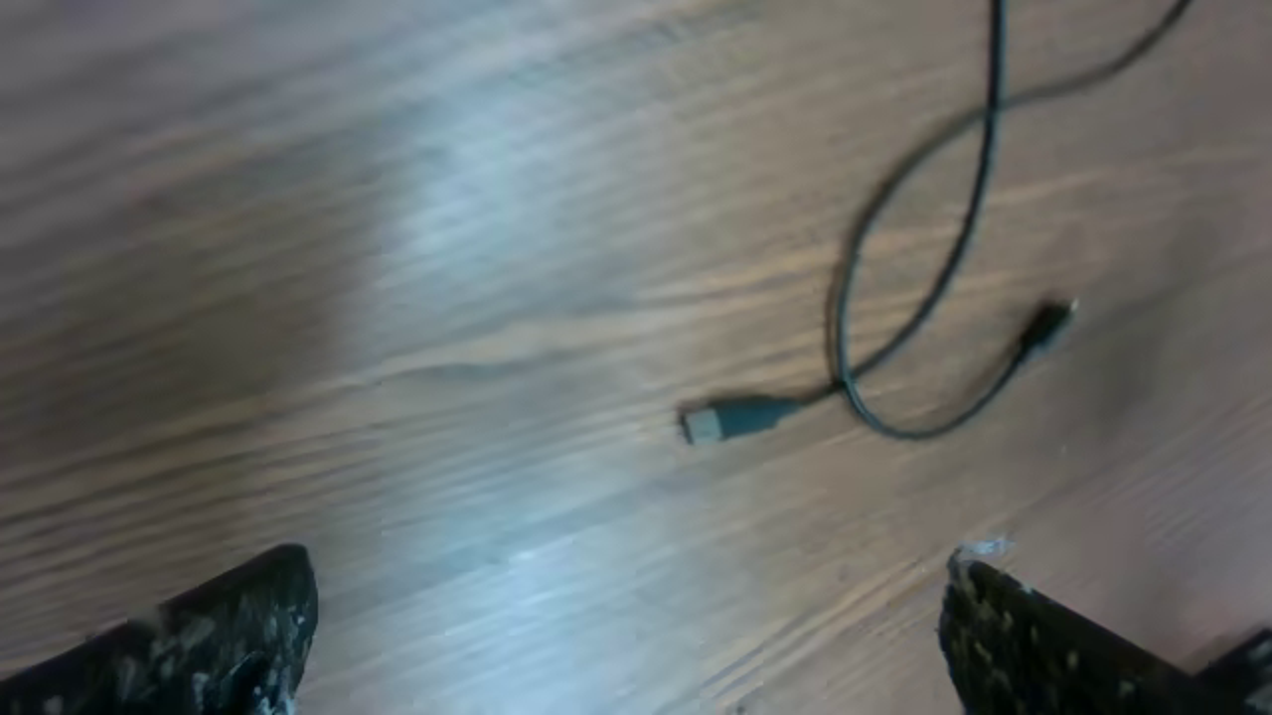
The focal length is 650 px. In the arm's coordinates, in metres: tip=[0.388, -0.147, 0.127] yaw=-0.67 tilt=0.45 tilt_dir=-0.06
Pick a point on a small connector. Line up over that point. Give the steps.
Small connector: at (730, 418)
Going straight down, the gripper lands at: (486, 381)
Offset right in the image ≈ 0.095 m
Offset up in the image ≈ -0.023 m
Image right, in the arm's axes = (cos(yaw), sin(yaw)) = (cos(-0.67), sin(-0.67)) = (0.784, -0.621)
Image up, in the arm's axes = (-sin(yaw), cos(yaw)) = (0.621, 0.784)
Move = offset right * image right + offset up * image up = 0.095 * (0.784, -0.621) + (-0.023) * (0.621, 0.784) = (0.060, -0.077) m
Goal = tip + move = (0.388, -0.147) + (0.060, -0.077) = (0.448, -0.224) m
Distance to move = sqrt(0.060^2 + (-0.077)^2) = 0.098 m
Lined up before moving (within 0.02 m)? 0.098 >= 0.02, so no
